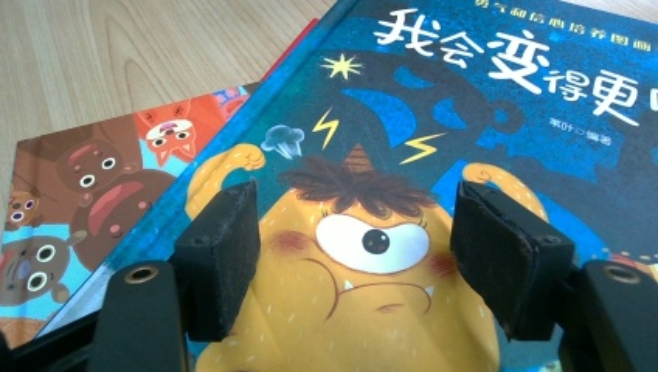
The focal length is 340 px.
What's the distance from my viewpoint to the spot at pixel (143, 242)?
(a) 5.3 cm (b) 3.7 cm (c) 10.8 cm (d) 7.6 cm
c
distance camera the spot at pixel (373, 75)
(a) 14.6 cm (b) 53.5 cm (c) 7.6 cm (d) 27.9 cm
a
distance camera the spot at pixel (529, 261)
(a) 6.3 cm (b) 10.5 cm
a
Camera distance of the spot at pixel (520, 222)?
(a) 15.7 cm (b) 10.4 cm (c) 6.9 cm
c
How far into the scene is the spot at pixel (346, 166), counting from the camera?
(a) 18.7 cm (b) 7.9 cm (c) 12.2 cm (d) 5.2 cm
c
How far is the spot at pixel (143, 242) away from the spot at pixel (51, 186)?
(a) 9.6 cm (b) 5.2 cm
b
Find the distance between the spot at pixel (425, 172) and the camera.
(a) 12.0 cm (b) 7.1 cm
a
